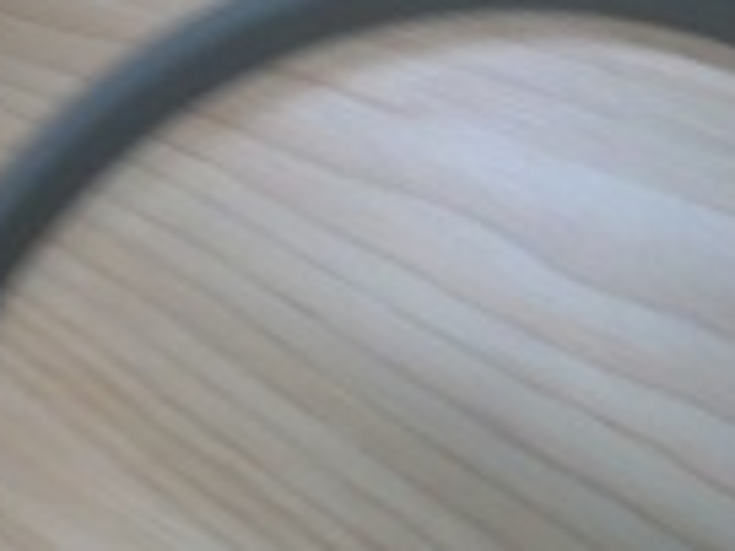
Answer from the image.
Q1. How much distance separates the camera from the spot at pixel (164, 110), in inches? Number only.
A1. 9.4

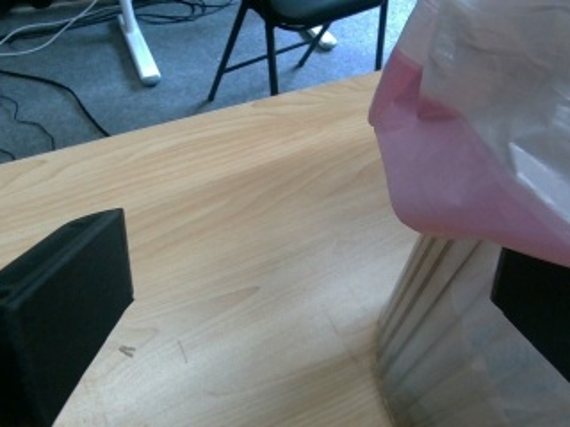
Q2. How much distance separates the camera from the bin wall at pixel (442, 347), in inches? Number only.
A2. 6.9

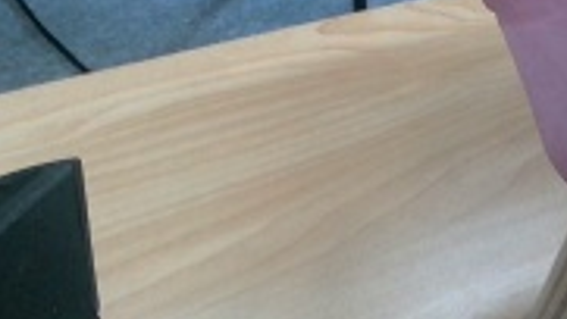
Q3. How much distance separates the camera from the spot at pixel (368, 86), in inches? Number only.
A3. 13.5

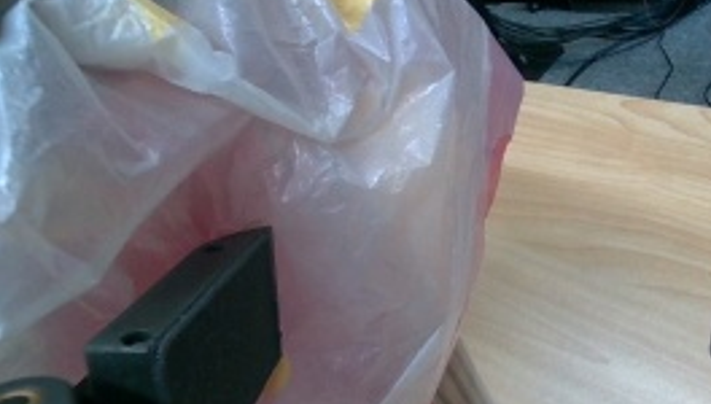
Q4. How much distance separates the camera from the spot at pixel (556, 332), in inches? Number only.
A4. 11.6

